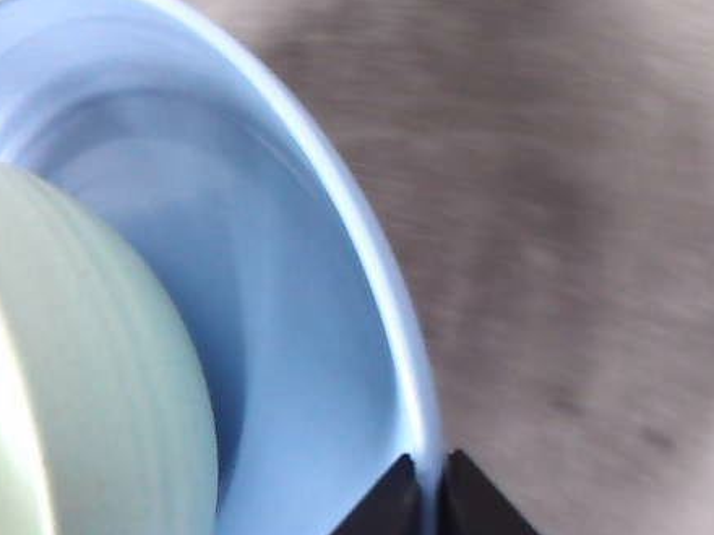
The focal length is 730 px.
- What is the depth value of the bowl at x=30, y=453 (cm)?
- Roughly 10 centimeters
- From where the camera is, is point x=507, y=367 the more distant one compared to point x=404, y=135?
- No
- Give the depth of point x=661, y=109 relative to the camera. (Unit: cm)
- Roughly 18 centimeters
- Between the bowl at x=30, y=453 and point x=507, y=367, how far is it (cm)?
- Roughly 12 centimeters
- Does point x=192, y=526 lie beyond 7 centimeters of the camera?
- Yes
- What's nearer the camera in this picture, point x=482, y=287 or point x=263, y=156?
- Point x=263, y=156
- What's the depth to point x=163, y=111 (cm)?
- Roughly 18 centimeters
